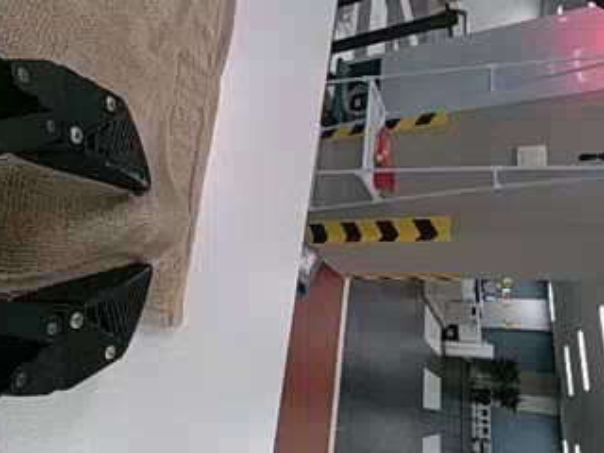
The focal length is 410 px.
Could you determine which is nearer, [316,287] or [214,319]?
[214,319]

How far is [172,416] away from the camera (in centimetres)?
24.9

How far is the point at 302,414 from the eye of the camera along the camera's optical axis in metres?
2.261

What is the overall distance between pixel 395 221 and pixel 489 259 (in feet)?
1.883

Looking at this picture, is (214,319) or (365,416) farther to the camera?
(365,416)

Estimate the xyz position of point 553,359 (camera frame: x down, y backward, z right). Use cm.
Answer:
(379.4, -1175.2, 717.0)

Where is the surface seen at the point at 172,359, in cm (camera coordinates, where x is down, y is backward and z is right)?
(8.3, -25.2, -8.0)

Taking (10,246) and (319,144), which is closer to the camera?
(10,246)

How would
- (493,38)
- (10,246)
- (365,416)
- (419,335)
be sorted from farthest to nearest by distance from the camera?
(419,335) > (365,416) > (493,38) > (10,246)

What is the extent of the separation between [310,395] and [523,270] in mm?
1391

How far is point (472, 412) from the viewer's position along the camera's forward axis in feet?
39.536

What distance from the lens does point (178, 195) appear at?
9.70 inches

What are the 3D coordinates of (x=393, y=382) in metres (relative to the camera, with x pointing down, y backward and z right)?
(1.615, -4.262, 0.945)

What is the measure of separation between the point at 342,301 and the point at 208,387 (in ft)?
8.870

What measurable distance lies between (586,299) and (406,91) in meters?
8.412

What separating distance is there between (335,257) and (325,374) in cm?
75.9

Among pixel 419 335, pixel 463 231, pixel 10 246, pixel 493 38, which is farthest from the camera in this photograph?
pixel 419 335

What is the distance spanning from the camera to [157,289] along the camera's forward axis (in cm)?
23.2

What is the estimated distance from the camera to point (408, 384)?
4.912 metres

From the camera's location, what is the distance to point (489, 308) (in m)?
12.782

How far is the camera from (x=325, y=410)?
2564 millimetres

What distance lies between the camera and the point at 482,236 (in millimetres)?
1939

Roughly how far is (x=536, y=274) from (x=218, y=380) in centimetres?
246.0
